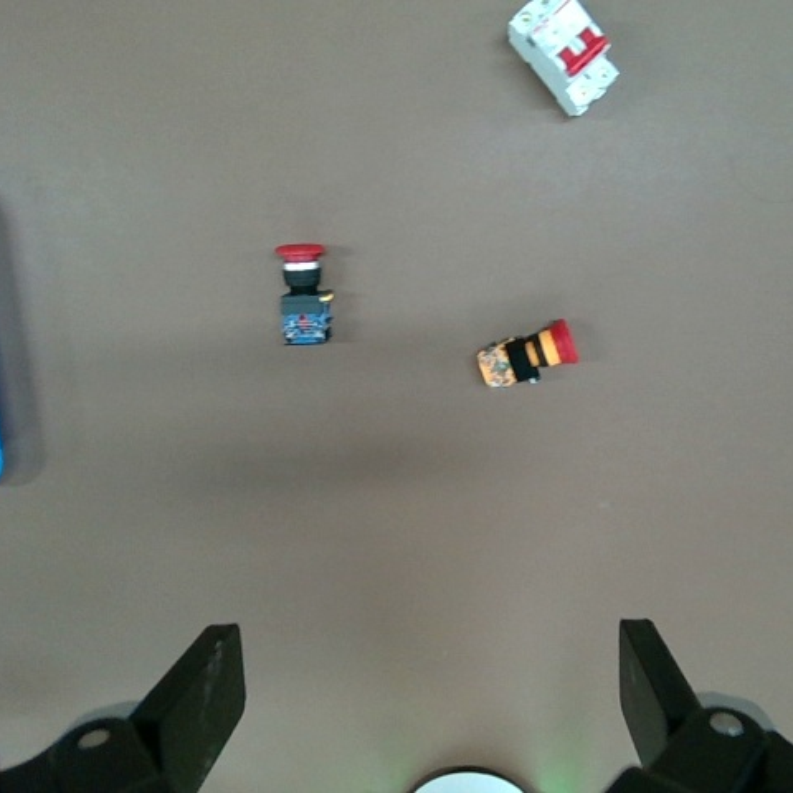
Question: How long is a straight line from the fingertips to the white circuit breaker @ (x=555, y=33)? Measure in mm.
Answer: 402 mm in a straight line.

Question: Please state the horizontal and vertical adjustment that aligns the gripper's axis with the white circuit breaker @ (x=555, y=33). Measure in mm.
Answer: Move 68 mm to the right and 270 mm up.

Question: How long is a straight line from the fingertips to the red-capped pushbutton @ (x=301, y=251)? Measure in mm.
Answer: 391 mm in a straight line.

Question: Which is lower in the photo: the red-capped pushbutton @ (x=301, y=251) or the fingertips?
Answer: The fingertips are lower in the photo.

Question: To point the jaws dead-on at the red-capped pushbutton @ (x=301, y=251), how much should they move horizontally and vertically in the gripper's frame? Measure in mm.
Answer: To center the red-capped pushbutton @ (x=301, y=251) on the tool axis, the gripper moves 118 mm to the left and 134 mm up.

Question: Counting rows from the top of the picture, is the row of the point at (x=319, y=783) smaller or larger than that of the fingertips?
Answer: The row number is larger for the point at (x=319, y=783).

